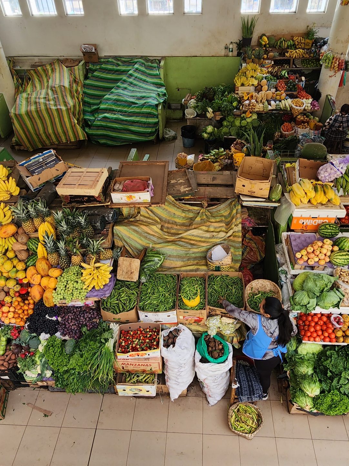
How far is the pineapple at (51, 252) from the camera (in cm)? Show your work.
Endpoints: (47, 235), (53, 266)
True span ≈ 36.8 cm
Apparent span = √((53 - 47)² + (266 - 235)²) = 32 px
Focal length ≈ 340 px
Depth = focal length × true span / apparent span = 340 × 36.8 / 32 = 391.0 cm
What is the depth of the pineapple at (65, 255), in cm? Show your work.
Endpoints: (62, 237), (66, 268)
True span ≈ 34.9 cm
Apparent span = √((66 - 62)² + (268 - 237)²) = 31 px
Depth = focal length × true span / apparent span = 340 × 34.9 / 31 = 382.8 cm
